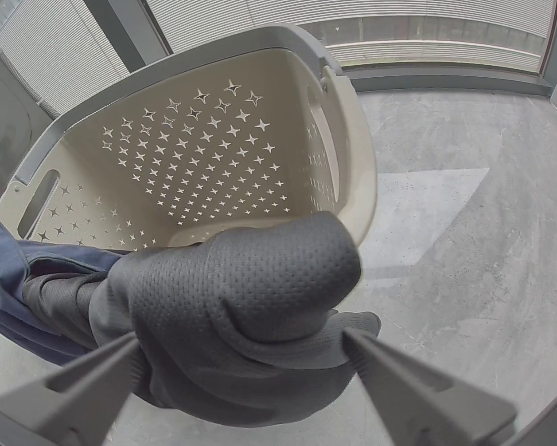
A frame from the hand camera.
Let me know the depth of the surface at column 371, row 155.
about 8.2 centimetres
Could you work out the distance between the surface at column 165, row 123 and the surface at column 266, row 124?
about 13.7 centimetres
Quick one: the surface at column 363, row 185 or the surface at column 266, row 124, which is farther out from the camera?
the surface at column 266, row 124
